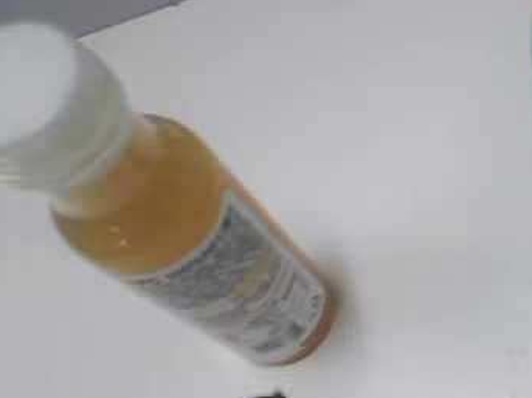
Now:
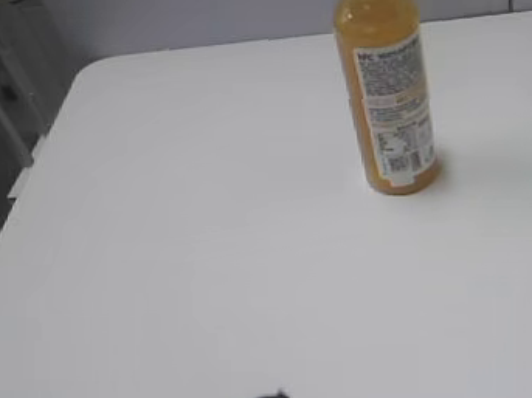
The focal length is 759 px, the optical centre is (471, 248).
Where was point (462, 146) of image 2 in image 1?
[362, 242]
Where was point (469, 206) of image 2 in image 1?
[397, 373]
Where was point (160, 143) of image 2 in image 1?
out of view
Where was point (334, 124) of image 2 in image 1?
hidden
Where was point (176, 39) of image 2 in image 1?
out of view
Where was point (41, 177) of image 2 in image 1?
out of view
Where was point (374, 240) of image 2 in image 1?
out of view
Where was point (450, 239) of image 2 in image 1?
out of view
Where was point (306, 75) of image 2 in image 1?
hidden
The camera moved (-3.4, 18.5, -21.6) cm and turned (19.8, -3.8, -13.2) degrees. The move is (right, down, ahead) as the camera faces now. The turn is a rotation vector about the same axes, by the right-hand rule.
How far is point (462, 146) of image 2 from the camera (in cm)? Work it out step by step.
Match in image 1: (362, 242)
Lens distortion: small
With the camera's turn undone = (362, 242) rotated by (-19.8, 3.8, 13.2) degrees = (382, 490)
Shift in y = 490 - 146 = 344 px
Pixels from centre = 490 - 248 = 242 px
Depth = (focal length · move down - pixels from centre · move ahead) / shift = (759 · 18.5 - 242 · (-21.6)) / 344 = (14041.5 - (-5227.2)) / 344 = 19268.7 / 344 = 56.0 cm
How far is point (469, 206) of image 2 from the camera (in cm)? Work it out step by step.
Match in image 1: (397, 373)
Lens distortion: small
With the camera's turn undone = (397, 373) rotated by (-19.8, 3.8, 13.2) degrees = (379, 649)
Shift in y = 649 - 206 = 443 px
Pixels from centre = 649 - 248 = 401 px
Depth = (focal length · move down - pixels from centre · move ahead) / shift = (759 · 18.5 - 401 · (-21.6)) / 443 = (14041.5 - (-8661.6)) / 443 = 22703.1 / 443 = 51.2 cm
